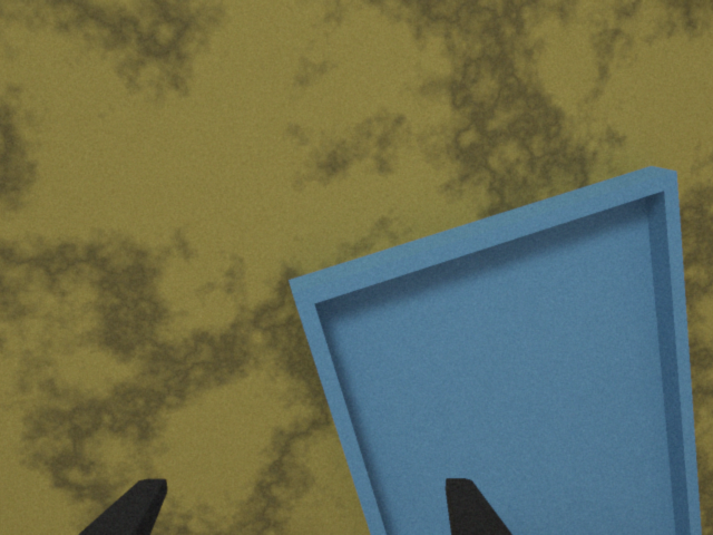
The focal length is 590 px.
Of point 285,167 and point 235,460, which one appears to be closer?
point 285,167

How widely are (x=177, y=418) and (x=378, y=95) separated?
12.5 centimetres

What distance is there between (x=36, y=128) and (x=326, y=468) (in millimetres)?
146

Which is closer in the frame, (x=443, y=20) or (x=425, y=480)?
(x=443, y=20)

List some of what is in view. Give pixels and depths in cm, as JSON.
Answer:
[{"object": "tray", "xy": [519, 367], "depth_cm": 22.0}]

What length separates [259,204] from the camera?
0.613 feet

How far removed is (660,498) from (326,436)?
155 mm

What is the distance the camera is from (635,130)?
205mm

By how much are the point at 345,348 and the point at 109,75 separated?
0.360ft

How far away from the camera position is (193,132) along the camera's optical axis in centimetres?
17.7

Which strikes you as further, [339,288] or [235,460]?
[235,460]

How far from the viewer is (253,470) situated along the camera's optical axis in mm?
214

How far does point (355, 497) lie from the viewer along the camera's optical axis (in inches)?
8.91

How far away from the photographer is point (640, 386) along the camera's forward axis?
0.23 metres

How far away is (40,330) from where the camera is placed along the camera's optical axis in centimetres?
18.5

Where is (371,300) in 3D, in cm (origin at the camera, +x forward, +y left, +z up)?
(20.0, -0.5, -1.1)

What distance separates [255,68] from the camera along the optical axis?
175 millimetres

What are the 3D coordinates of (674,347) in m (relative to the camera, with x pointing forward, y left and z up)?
(0.220, -0.121, -0.030)
